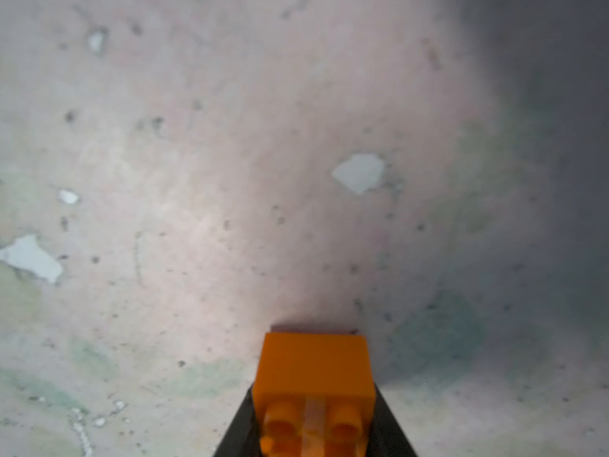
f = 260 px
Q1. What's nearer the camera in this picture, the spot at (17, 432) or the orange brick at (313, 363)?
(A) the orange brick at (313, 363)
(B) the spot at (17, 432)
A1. (A) the orange brick at (313, 363)

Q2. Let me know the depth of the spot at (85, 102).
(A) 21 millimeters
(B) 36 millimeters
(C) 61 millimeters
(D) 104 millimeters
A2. (C) 61 millimeters

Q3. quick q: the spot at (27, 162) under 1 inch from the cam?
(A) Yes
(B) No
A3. (B) No

